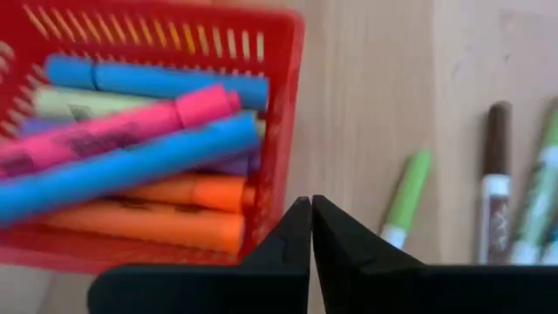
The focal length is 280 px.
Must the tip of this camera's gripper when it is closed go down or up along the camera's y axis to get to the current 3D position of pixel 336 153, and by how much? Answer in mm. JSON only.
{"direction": "up", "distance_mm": 21}

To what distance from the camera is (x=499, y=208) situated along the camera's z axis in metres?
0.150

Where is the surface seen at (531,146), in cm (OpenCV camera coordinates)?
(14.9, -0.7, 16.7)

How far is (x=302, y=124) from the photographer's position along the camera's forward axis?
0.170m

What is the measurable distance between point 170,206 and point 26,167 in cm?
6.4

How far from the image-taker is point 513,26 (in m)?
0.201

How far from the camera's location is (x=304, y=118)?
171 millimetres

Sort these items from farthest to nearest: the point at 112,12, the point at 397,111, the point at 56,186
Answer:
1. the point at 397,111
2. the point at 112,12
3. the point at 56,186

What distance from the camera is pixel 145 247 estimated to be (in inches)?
4.99

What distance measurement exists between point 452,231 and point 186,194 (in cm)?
13.9

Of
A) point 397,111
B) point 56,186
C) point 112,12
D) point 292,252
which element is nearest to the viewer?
point 292,252

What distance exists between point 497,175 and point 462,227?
3.6 cm

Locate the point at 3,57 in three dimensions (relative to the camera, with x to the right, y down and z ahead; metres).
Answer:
(-0.140, -0.051, 0.142)

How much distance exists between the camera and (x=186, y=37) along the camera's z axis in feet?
0.481

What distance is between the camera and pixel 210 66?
15.9cm

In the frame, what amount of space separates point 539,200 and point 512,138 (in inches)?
1.54

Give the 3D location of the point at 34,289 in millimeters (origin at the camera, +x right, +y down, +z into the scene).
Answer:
(-118, 62, 134)

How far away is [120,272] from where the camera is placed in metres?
0.035

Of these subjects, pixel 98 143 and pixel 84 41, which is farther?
pixel 84 41

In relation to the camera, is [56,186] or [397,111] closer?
[56,186]

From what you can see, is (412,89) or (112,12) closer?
(112,12)

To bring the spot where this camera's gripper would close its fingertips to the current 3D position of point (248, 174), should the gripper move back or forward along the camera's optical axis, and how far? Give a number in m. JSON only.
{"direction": "forward", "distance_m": 0.032}

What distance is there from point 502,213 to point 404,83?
3.64 inches

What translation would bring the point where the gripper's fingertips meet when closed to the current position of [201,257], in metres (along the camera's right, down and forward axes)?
(-0.046, 0.026, 0.018)

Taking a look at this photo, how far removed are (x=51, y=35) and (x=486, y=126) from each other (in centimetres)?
25.7

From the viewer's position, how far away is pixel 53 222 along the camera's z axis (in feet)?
0.417

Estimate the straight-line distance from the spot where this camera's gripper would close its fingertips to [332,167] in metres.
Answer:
0.056
